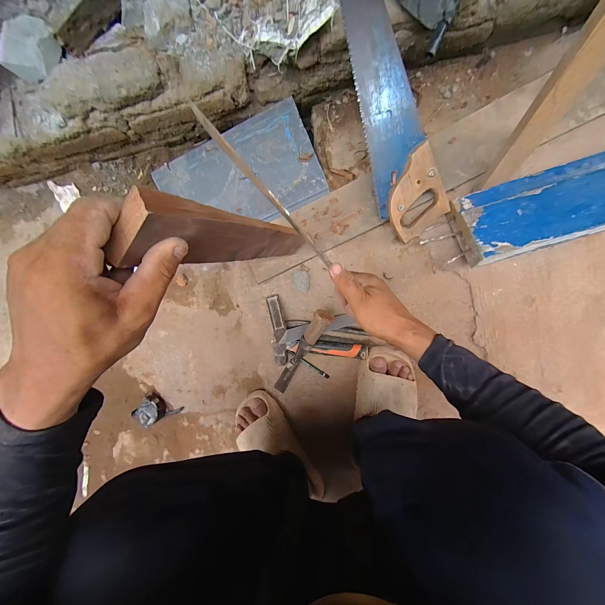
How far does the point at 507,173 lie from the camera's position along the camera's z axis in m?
0.458

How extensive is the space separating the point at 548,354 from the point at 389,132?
0.572 m

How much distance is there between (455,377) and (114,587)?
0.380m

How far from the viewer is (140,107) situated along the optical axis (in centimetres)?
47.4

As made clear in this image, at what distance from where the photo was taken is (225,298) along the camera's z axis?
0.623 meters

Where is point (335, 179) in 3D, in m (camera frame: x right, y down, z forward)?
(0.072, -0.269, 0.557)

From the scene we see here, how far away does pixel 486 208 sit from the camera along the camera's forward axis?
0.476 meters

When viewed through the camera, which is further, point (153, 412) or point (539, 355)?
point (153, 412)

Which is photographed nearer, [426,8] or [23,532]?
[23,532]

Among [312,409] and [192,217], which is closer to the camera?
[192,217]

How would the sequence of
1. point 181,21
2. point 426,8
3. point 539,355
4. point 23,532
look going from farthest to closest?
point 539,355 → point 181,21 → point 426,8 → point 23,532

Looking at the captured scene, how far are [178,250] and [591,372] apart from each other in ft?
2.690

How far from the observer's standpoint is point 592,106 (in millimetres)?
474

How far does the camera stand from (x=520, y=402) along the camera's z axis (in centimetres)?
27.2

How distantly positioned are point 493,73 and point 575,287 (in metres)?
0.469

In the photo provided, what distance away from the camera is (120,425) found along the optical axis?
67.6 cm

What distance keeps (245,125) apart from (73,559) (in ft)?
2.235

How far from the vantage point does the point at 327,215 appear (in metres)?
0.544

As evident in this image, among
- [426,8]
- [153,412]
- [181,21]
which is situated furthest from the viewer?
[153,412]

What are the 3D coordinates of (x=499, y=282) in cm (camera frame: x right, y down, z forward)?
(42.2, -4.4, 54.4)

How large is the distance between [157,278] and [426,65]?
2.161 ft

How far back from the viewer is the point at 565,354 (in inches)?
21.66

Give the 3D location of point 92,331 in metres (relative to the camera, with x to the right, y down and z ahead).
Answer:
(-0.135, 0.018, 0.164)
